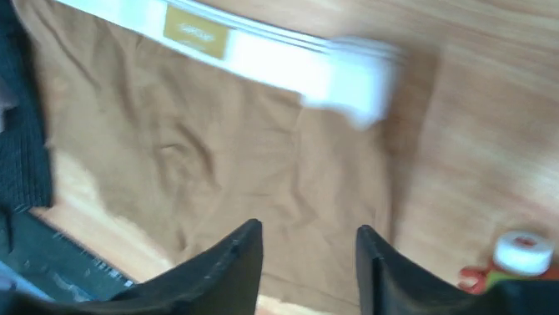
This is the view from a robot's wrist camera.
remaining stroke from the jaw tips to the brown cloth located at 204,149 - 0.123 meters
